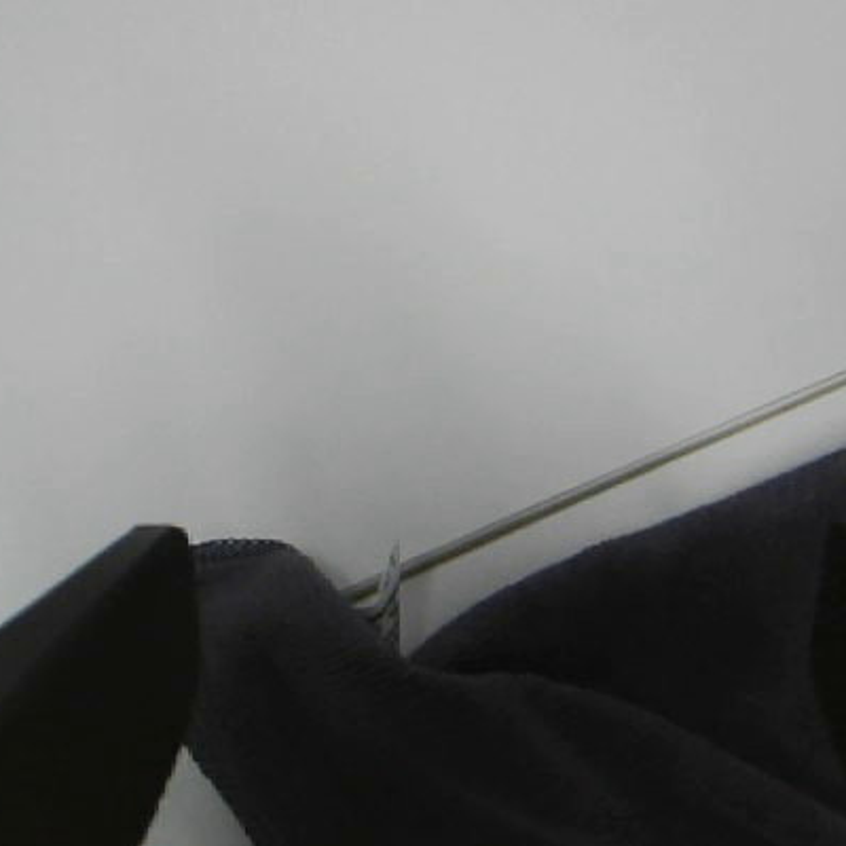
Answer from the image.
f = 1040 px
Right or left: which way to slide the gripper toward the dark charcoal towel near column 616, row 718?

right

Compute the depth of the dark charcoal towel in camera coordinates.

0.219 meters

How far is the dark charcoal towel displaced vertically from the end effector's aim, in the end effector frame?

down: 0.082 meters

